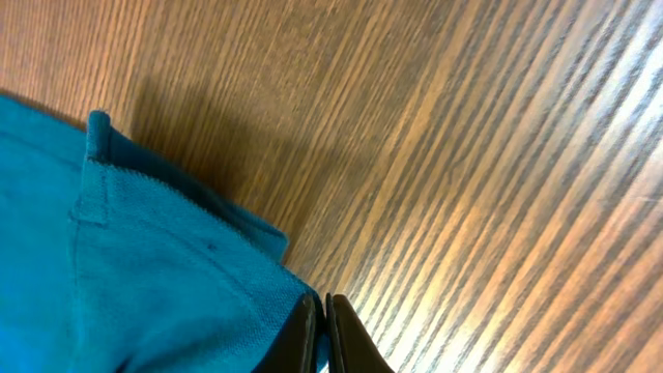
Can you tell how far the surface at (509, 132) is from the camera? Measure in centimetres. A rough figure will do. Return JSON.
Answer:
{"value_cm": 12}
Depth reading at the surface at (604, 268)? Measure in centimetres. A rough figure will do. Return JSON.
Answer:
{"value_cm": 12}
Is the surface at (547, 103) less than 30 cm away from where the picture was taken? Return JSON.
Answer:
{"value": true}
